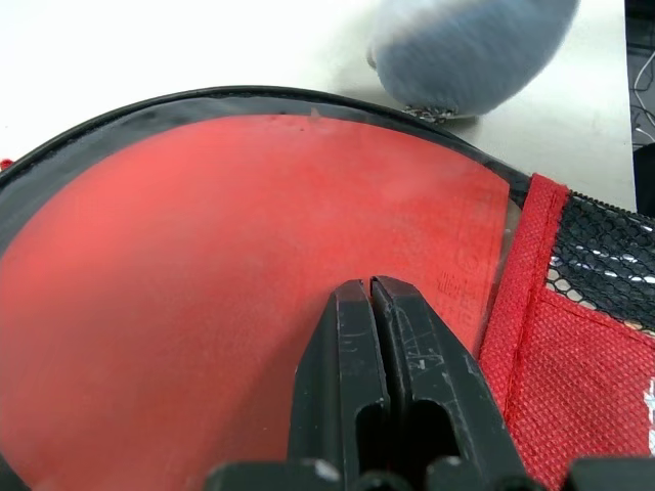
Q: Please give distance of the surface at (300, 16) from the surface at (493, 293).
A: Best guess: 21.2 centimetres.
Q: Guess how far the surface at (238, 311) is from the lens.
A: About 10.4 centimetres.
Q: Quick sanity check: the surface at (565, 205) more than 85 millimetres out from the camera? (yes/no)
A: Yes.
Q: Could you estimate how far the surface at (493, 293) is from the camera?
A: 10.7 centimetres or so.
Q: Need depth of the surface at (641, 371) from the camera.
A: Approximately 9.3 centimetres.
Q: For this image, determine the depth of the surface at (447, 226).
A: That's 12.1 centimetres.
